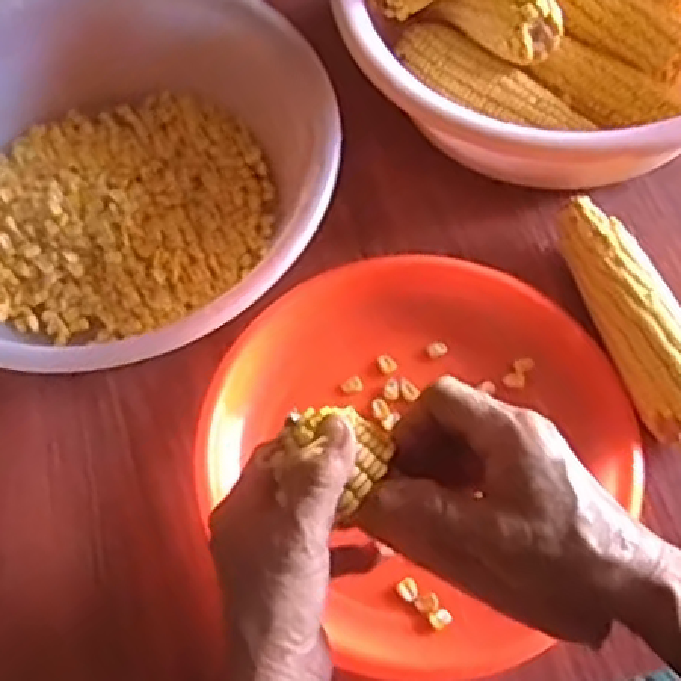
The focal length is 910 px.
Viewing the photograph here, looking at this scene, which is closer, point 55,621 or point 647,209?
point 55,621

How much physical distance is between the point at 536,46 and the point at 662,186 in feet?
0.406

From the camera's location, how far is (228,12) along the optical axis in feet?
1.854

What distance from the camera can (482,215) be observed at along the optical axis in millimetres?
594

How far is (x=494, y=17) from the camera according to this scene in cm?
56.1

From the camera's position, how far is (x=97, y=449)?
53.8 cm

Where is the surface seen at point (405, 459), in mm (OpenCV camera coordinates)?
(30, 54, 419)

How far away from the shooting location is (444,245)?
584 mm

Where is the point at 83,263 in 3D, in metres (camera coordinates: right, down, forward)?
(-0.164, -0.049, 0.571)

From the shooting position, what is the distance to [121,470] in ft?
1.752

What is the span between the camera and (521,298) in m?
0.537

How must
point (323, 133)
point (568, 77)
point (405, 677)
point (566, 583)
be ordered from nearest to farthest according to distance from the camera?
point (566, 583)
point (405, 677)
point (323, 133)
point (568, 77)

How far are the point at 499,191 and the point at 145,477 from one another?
0.292m

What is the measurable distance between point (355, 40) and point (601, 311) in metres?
0.216

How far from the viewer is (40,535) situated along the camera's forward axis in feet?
1.691

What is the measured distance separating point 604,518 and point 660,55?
343 millimetres

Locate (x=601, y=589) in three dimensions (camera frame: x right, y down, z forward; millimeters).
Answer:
(106, 101, 375)

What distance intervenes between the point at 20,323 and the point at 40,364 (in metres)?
0.105

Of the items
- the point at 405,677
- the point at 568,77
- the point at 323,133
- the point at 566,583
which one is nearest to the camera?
the point at 566,583

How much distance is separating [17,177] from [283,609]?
372 millimetres

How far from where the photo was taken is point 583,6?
0.591 metres

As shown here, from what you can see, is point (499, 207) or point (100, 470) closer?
point (100, 470)

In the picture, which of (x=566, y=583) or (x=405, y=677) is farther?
(x=405, y=677)
